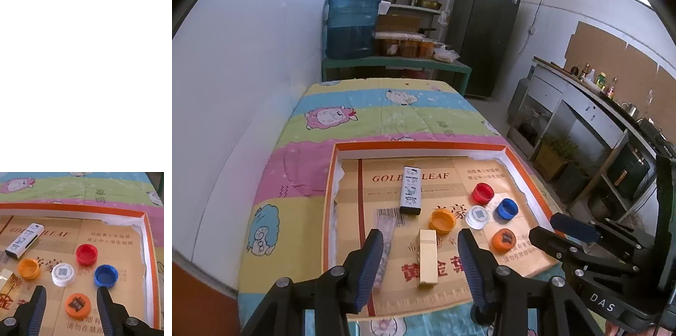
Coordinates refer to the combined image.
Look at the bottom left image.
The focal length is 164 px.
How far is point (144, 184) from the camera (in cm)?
40.3
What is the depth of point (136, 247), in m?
0.239
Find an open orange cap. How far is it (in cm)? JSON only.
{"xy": [28, 269], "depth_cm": 22.1}
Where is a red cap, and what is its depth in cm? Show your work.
Position in the image: (86, 254)
Edge pixels: (75, 255), (97, 255)
Size in the image = 97 − 75 = 22 px
Actual size ≈ 3.1 cm
Depth = focal length × actual size / size in the image = 164 × 3.1 / 22 = 23.1 cm
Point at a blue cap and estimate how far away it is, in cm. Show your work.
Position in the image: (105, 276)
Edge pixels: (94, 274), (118, 278)
Size in the image = √((118 − 94)² + (278 − 274)²) = 24 px
Actual size ≈ 3.1 cm
Depth = focal length × actual size / size in the image = 164 × 3.1 / 24 = 21.2 cm
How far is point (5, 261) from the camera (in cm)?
23.6
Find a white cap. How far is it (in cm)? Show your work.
Position in the image: (62, 274)
Edge pixels: (51, 276), (74, 273)
Size in the image = √((74 − 51)² + (276 − 273)²) = 23 px
Actual size ≈ 2.9 cm
Depth = focal length × actual size / size in the image = 164 × 2.9 / 23 = 20.7 cm
